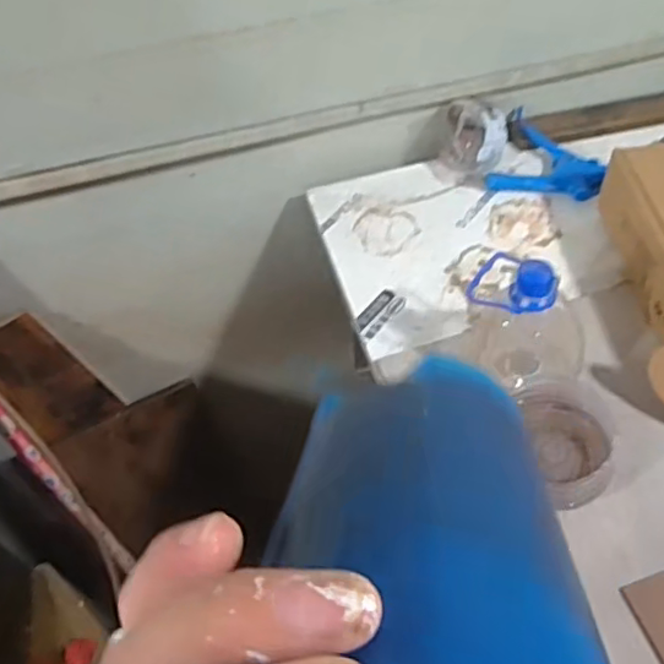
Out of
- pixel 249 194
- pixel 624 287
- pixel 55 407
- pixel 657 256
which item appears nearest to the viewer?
pixel 657 256

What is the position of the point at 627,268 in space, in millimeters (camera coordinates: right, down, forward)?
(310, -66, 727)

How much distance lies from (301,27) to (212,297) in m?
0.420

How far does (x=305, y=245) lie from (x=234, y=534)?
84.0 centimetres

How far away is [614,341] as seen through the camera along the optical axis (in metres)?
0.702

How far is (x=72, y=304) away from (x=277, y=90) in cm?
42.6

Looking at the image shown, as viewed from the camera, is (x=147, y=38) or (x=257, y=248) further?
(x=257, y=248)

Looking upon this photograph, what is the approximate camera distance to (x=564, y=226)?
2.658ft

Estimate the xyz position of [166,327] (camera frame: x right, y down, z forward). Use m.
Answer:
(-0.246, -0.006, 1.059)

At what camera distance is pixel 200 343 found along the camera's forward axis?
1.085 meters

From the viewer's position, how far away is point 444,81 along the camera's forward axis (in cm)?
81.1

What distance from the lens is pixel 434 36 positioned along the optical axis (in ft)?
2.544

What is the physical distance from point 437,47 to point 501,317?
34.5cm

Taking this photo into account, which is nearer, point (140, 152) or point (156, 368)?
point (140, 152)

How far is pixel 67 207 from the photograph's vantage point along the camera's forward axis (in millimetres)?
901

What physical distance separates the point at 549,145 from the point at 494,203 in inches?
4.73

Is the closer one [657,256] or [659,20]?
[657,256]

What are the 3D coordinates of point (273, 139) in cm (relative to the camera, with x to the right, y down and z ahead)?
(-6.8, -22.7, 84.1)

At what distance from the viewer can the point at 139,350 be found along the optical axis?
3.507 feet

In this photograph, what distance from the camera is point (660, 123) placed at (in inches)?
35.29

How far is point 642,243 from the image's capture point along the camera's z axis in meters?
0.685

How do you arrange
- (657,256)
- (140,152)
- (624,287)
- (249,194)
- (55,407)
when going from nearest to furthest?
(657,256)
(624,287)
(140,152)
(249,194)
(55,407)

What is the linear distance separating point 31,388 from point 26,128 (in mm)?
420
